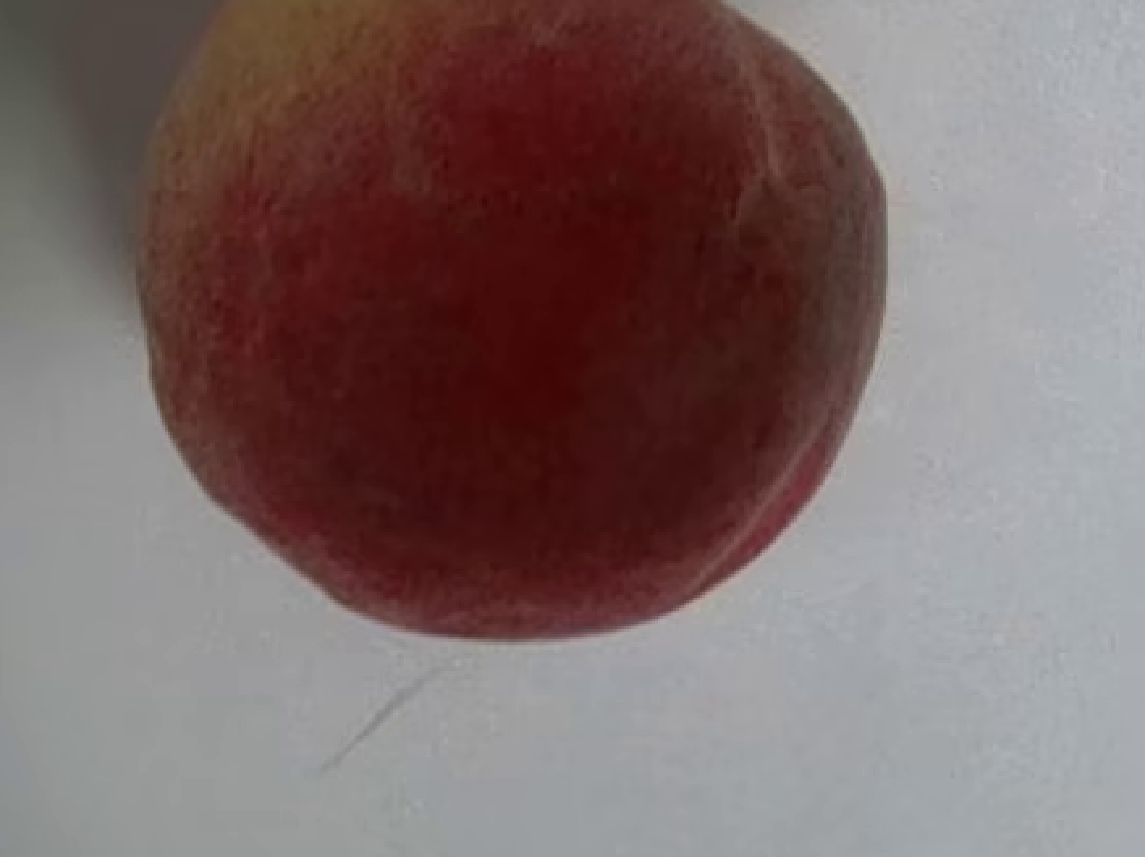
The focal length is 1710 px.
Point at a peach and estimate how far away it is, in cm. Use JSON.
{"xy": [506, 245], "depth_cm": 13.1}
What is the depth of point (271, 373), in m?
0.143
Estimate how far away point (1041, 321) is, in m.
0.218
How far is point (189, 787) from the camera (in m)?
0.231
